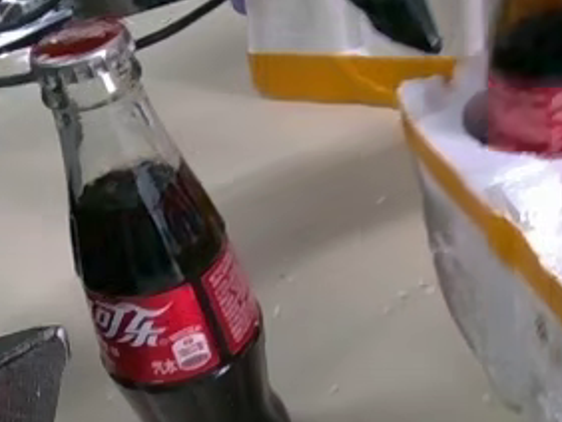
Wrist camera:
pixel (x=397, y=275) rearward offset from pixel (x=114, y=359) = 130 mm
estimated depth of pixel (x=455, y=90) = 309 mm
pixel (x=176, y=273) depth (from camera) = 235 mm
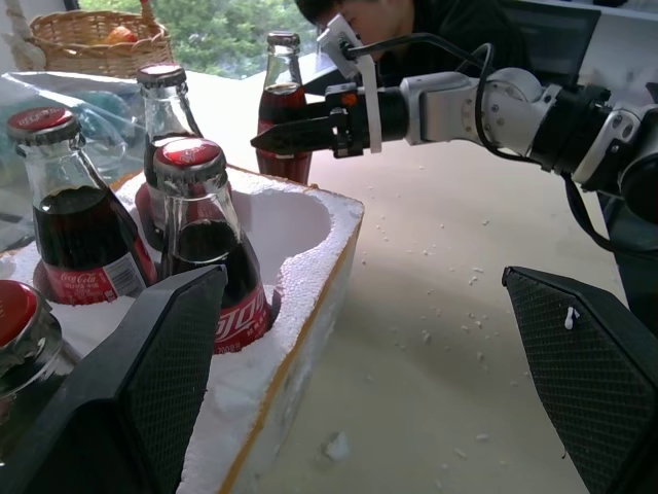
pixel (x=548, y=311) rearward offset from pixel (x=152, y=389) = 20 mm
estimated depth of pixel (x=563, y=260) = 405 mm
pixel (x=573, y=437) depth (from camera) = 74 mm
